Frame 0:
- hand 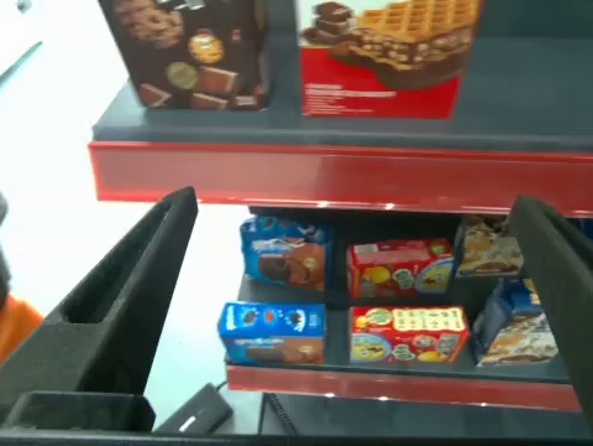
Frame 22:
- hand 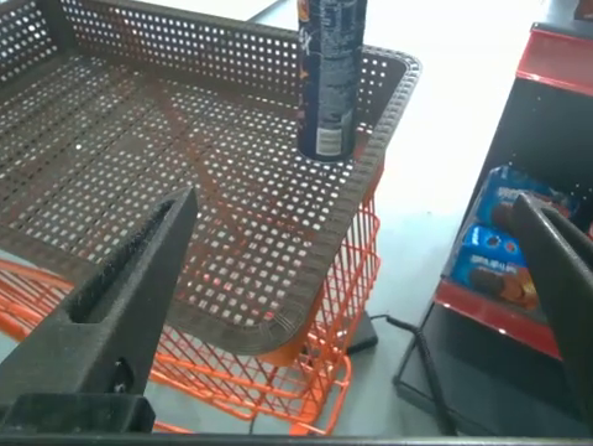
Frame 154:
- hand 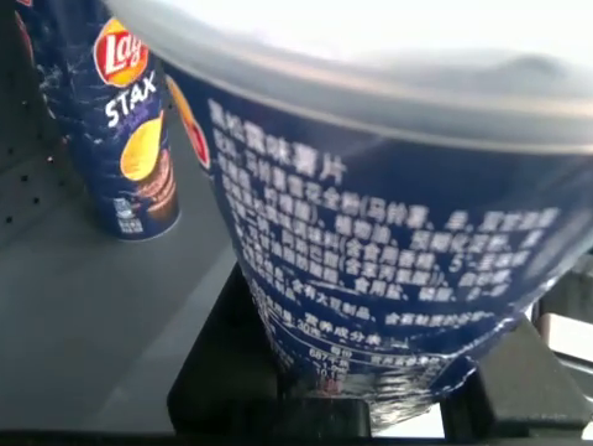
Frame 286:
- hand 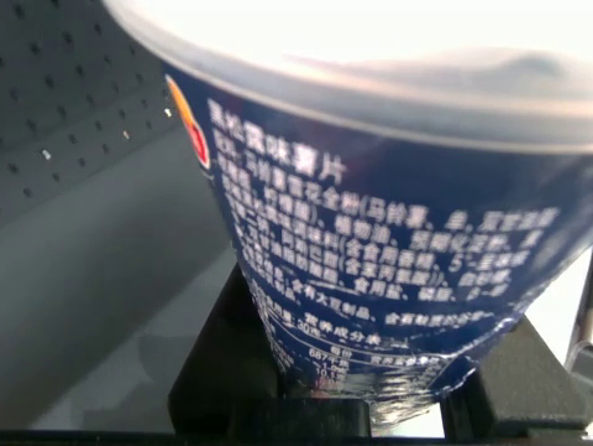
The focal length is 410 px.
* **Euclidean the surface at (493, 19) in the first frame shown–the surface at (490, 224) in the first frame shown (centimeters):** 28.0
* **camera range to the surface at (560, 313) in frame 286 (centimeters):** 47.3
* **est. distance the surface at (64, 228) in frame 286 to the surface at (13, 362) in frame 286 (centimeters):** 12.2
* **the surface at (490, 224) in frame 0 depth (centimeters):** 48.9
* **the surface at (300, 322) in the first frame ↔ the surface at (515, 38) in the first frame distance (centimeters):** 34.1
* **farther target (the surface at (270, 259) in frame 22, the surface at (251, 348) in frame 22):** surface at (270, 259) in frame 22
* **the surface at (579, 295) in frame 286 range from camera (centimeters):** 49.1
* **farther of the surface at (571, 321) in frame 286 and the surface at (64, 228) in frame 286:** surface at (571, 321) in frame 286
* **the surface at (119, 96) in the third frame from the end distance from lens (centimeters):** 53.3
